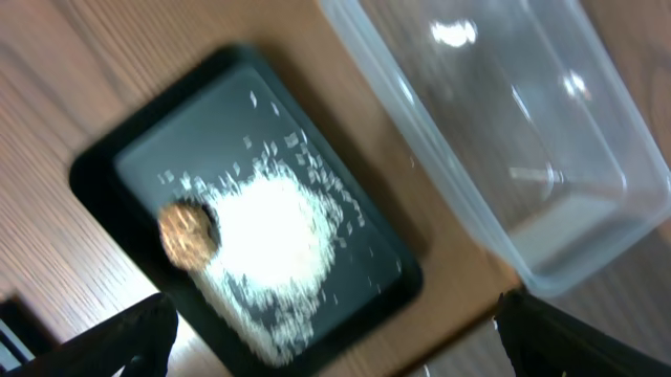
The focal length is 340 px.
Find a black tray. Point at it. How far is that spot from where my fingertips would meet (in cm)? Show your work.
Where the fingertips would meet: pixel (334, 309), depth ≈ 9.5 cm
Black tray: pixel (182, 135), depth ≈ 31.0 cm
Ahead = object depth - fingertip depth = 31.0 - 9.5 = 21.5 cm
Right of the fingertips ≈ -14.1 cm
Down from the fingertips ≈ -8.3 cm
Total distance = sqrt(ahead^2 + right^2 + down^2) = sqrt(21.5^2 + (-14.1)^2 + (-8.3)^2) = 27.0 cm
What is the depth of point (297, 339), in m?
0.334
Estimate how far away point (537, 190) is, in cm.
34.2
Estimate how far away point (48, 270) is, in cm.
31.3
